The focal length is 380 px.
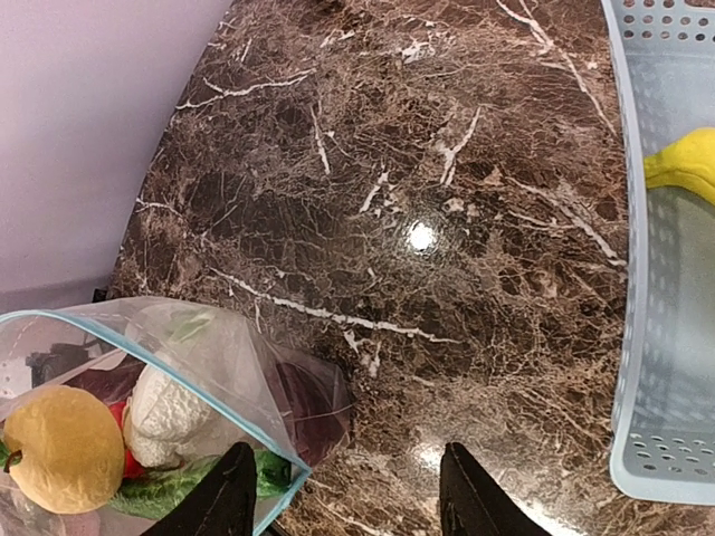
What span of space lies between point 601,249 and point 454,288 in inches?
4.20

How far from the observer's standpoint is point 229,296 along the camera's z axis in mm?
385

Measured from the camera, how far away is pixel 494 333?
24.2 centimetres

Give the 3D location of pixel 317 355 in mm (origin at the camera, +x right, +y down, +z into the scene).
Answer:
(-25, 73, 315)

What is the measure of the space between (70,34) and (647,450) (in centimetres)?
75.7

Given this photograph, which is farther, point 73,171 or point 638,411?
point 73,171

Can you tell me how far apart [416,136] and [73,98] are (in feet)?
1.66

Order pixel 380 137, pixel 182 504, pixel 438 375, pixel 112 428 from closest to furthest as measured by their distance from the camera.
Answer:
pixel 182 504
pixel 112 428
pixel 438 375
pixel 380 137

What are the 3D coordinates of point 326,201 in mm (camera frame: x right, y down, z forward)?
(-18, -59, 335)

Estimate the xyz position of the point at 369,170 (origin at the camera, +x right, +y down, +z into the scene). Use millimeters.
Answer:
(19, -83, 316)

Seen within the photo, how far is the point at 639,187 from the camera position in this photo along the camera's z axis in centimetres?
13.6

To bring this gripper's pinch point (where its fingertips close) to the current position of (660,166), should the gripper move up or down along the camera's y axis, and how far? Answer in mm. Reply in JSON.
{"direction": "up", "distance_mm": 111}

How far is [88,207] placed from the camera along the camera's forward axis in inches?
20.29

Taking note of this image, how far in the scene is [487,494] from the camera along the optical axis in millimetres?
66

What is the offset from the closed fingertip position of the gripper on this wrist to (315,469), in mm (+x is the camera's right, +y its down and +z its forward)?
(-28, 121, 205)

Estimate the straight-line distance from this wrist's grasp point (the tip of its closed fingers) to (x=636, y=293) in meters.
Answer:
0.14

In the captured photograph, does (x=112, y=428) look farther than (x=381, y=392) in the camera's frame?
No

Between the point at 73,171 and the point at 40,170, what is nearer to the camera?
the point at 40,170

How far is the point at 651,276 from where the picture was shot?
18.6cm

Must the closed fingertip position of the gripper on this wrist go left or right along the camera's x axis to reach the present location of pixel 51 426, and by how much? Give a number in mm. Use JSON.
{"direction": "left", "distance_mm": 147}

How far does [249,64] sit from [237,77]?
25mm

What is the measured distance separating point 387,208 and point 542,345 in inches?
6.18

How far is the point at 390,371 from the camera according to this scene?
278mm

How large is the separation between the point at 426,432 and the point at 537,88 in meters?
0.27

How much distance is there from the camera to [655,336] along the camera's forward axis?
18.0 cm

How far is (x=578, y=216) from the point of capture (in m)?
0.22

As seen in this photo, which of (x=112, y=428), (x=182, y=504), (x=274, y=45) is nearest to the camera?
(x=182, y=504)
